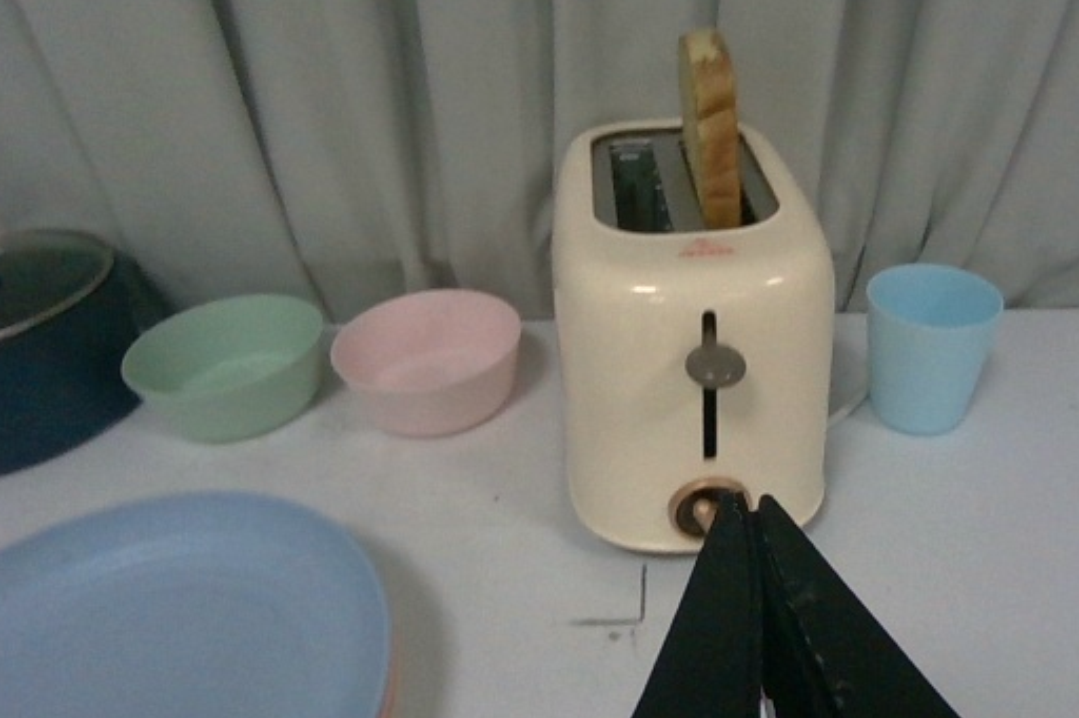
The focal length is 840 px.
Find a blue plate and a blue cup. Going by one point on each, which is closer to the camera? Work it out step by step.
Blue plate: at (184, 651), depth ≈ 37.5 cm
Blue cup: at (924, 371), depth ≈ 47.9 cm
Comparison: 37.5 < 47.9
Answer: blue plate
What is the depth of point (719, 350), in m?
0.337
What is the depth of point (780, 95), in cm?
50.2
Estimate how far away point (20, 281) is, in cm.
51.2
